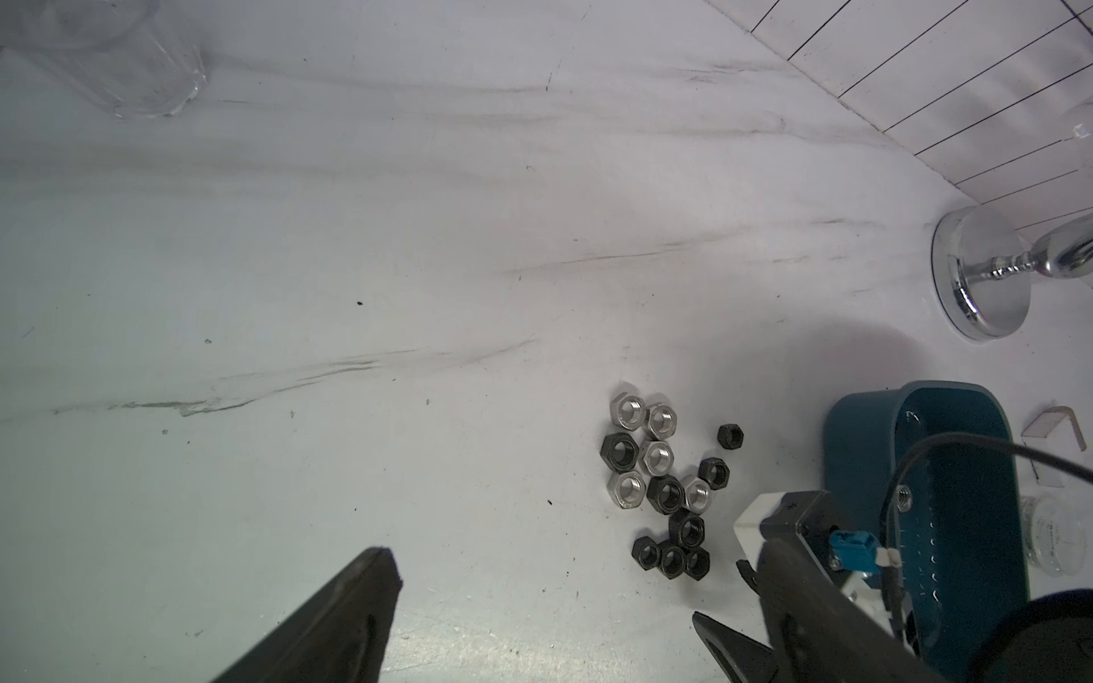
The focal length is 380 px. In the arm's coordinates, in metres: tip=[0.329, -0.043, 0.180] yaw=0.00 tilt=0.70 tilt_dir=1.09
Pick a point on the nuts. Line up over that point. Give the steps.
Nuts: pixel (664, 484)
Spot straight below the gripper: (469, 461)
Gap right in the picture: about 0.139 m
Gap up in the picture: about -0.021 m
Picture right, in the arm's axes = (cos(yaw), sin(yaw)) = (cos(0.00), sin(0.00)) = (1.000, 0.000)
Picture up, in the arm's axes = (-sin(yaw), cos(yaw)) = (0.000, 1.000)
Move = gap right * picture right + gap up * picture up = 0.139 * (1.000, 0.000) + (-0.021) * (0.000, 1.000) = (0.139, -0.021) m
Goal = tip + move = (0.329, -0.043) + (0.139, -0.021) = (0.468, -0.064) m
Length of the move = sqrt(0.139^2 + (-0.021)^2) = 0.141 m
Lined up already (within 0.02 m)? 0.141 >= 0.02, so no
